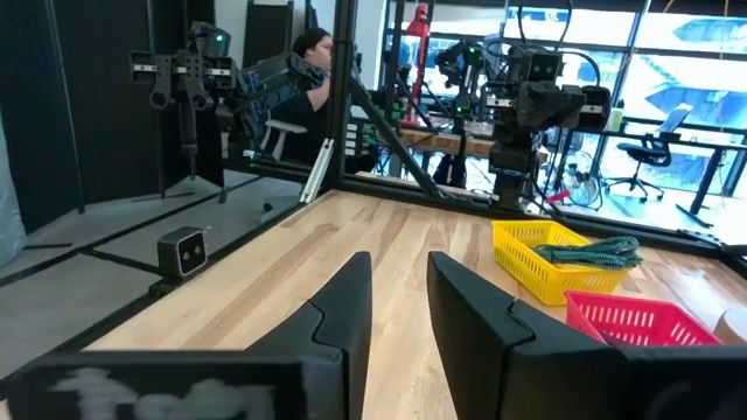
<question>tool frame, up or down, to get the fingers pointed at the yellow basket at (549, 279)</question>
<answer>It's down.</answer>
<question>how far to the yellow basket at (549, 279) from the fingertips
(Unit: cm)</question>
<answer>Estimated at 38.9 cm.</answer>
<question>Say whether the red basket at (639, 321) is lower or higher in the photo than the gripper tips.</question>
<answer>The red basket at (639, 321) is lower in the photo.</answer>
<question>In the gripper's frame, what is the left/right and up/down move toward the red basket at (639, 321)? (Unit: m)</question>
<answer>Move the gripper 0.257 m right and 0.183 m down.</answer>
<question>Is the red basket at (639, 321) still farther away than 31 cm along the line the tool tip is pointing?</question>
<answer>No.</answer>
